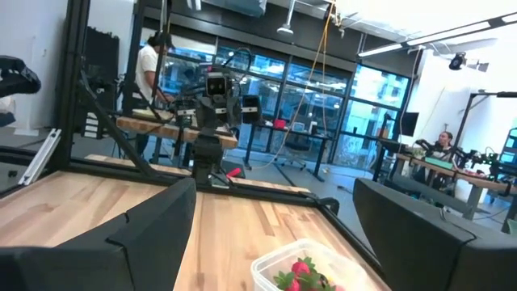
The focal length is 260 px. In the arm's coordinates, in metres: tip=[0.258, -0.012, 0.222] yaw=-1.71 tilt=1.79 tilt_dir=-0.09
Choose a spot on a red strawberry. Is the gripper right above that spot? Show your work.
Red strawberry: pixel (300, 267)
Where the gripper would land: below the image
Offset right in the image: about 0.108 m
Offset up in the image: about 0.290 m
Image right, in the arm's axes = (cos(yaw), sin(yaw)) = (cos(-1.71), sin(-1.71)) = (-0.139, -0.990)
Image up, in the arm's axes = (-sin(yaw), cos(yaw)) = (0.990, -0.139)
Move = offset right * image right + offset up * image up = 0.108 * (-0.139, -0.990) + 0.290 * (0.990, -0.139) = (0.272, -0.147) m
New position = tip + move = (0.258, -0.012) + (0.272, -0.147) = (0.530, -0.159) m
Distance to move = sqrt(0.272^2 + (-0.147)^2) = 0.309 m
Lined up (within 0.02 m)? 0.309 >= 0.02, so no
